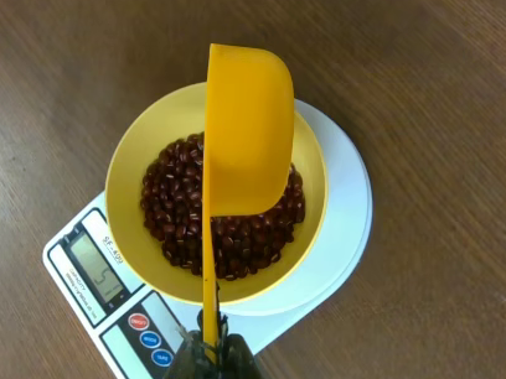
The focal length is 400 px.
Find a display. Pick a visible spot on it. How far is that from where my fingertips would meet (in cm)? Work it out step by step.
Where the fingertips would meet: at (220, 354), depth ≈ 9.5 cm
Display: at (107, 285), depth ≈ 28.3 cm
Forward = object depth - fingertip depth = 28.3 - 9.5 = 18.8 cm
Right of the fingertips ≈ -8.0 cm
Down from the fingertips ≈ 2.1 cm
Straight-line distance = √(forward² + right² + down²) = √(18.8² + (-8.0)² + 2.1²) = 20.5 cm
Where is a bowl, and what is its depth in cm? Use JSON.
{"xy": [170, 120], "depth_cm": 23.7}
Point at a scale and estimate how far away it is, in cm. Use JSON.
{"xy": [132, 318], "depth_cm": 27.6}
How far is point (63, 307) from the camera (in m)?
0.307
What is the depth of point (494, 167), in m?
0.265
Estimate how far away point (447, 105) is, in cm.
27.7
